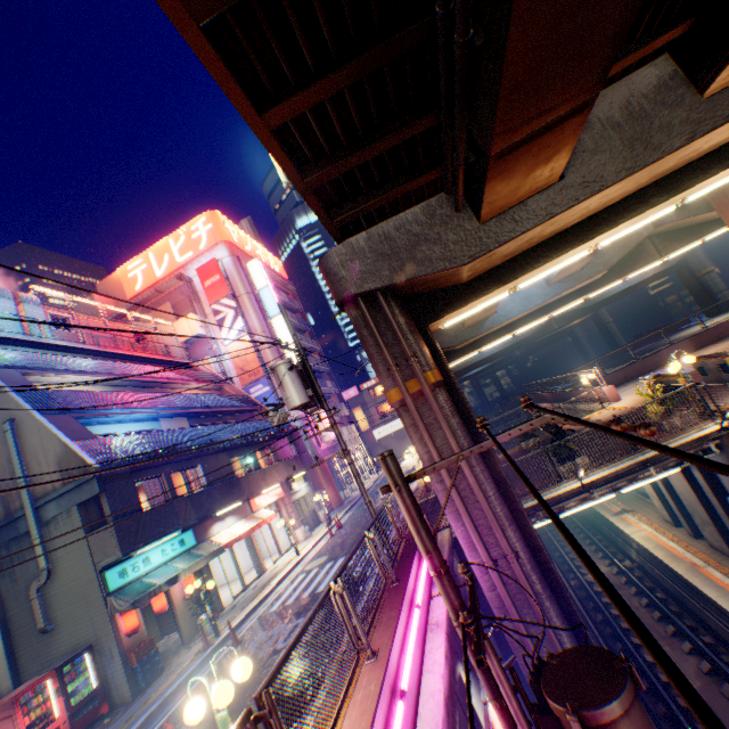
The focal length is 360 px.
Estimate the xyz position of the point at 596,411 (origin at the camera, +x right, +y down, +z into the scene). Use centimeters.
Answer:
(1287, 262, 2023)

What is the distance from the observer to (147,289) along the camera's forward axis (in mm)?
39531

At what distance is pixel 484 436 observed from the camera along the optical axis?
10.0 metres

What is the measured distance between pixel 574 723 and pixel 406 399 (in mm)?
6640

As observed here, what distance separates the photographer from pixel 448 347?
75.0 ft

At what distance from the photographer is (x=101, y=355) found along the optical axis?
80.2ft

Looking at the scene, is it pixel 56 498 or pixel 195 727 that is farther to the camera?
pixel 56 498

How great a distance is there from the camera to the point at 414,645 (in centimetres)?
676

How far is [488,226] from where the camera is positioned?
9.11 metres

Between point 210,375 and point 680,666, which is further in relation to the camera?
point 210,375

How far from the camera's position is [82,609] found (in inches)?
492

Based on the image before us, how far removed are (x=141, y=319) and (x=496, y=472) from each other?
39.2 metres

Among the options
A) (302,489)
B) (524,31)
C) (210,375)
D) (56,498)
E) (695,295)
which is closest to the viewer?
(524,31)

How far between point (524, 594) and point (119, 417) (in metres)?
18.9

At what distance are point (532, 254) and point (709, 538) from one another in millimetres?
15047

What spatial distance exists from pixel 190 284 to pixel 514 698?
39.6 meters

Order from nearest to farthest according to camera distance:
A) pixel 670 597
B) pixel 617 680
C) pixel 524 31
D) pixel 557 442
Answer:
1. pixel 617 680
2. pixel 524 31
3. pixel 557 442
4. pixel 670 597

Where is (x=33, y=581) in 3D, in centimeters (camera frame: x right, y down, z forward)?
(-1187, 779, 1308)

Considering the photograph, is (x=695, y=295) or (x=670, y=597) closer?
(x=670, y=597)

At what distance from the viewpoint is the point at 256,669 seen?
10234 mm

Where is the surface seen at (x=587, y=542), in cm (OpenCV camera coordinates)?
(1380, 1105, 2259)

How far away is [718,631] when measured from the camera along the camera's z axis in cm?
1307

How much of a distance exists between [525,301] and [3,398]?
83.9 feet
